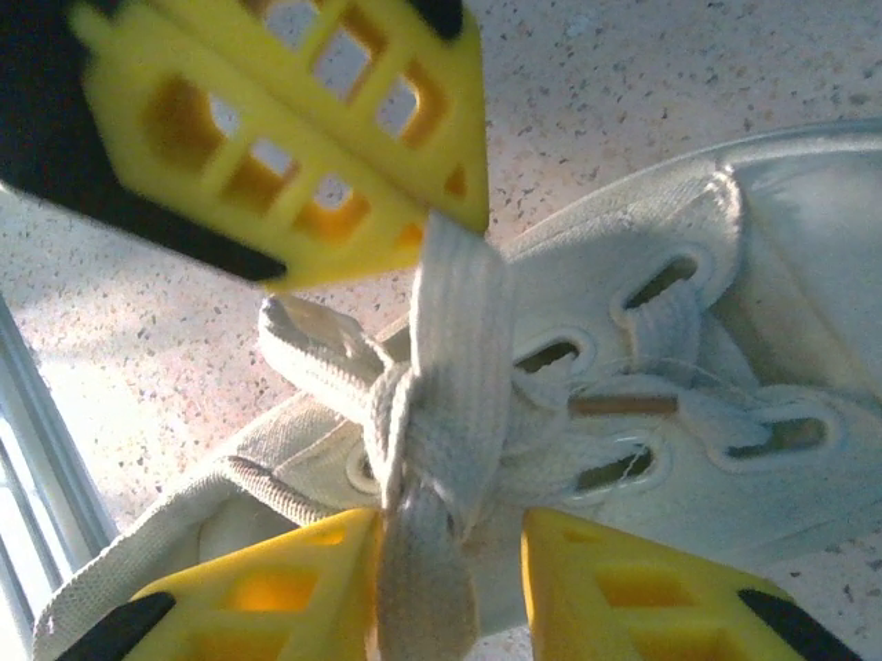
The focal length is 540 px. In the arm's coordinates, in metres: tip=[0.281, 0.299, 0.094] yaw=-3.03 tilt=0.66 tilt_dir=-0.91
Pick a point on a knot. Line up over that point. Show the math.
Knot: pixel (390, 395)
Going straight down, the gripper lands at: (451, 536)
Gap right in the picture: about -0.007 m
Gap up in the picture: about 0.025 m
Picture right, in the arm's axes = (cos(yaw), sin(yaw)) = (cos(-3.03), sin(-3.03)) = (-0.994, -0.111)
Picture up, in the arm's axes = (-sin(yaw), cos(yaw)) = (0.111, -0.994)
Move = gap right * picture right + gap up * picture up = -0.007 * (-0.994, -0.111) + 0.025 * (0.111, -0.994) = (0.010, -0.024) m
Goal = tip + move = (0.281, 0.299) + (0.010, -0.024) = (0.291, 0.275) m
Distance to move = sqrt(0.010^2 + (-0.024)^2) = 0.026 m
Lined up already (within 0.02 m)? 0.026 >= 0.02, so no
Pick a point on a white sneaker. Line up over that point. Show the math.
White sneaker: pixel (686, 320)
Going straight down, the gripper lands at: (451, 536)
Gap right in the picture: about 0.041 m
Gap up in the picture: about 0.039 m
Picture right, in the arm's axes = (cos(yaw), sin(yaw)) = (cos(-3.03), sin(-3.03)) = (-0.994, -0.111)
Picture up, in the arm's axes = (-sin(yaw), cos(yaw)) = (0.111, -0.994)
Move = gap right * picture right + gap up * picture up = 0.041 * (-0.994, -0.111) + 0.039 * (0.111, -0.994) = (-0.036, -0.043) m
Goal = tip + move = (0.281, 0.299) + (-0.036, -0.043) = (0.245, 0.256) m
Distance to move = sqrt((-0.036)^2 + (-0.043)^2) = 0.056 m
Lined up already (within 0.02 m)? 0.056 >= 0.02, so no
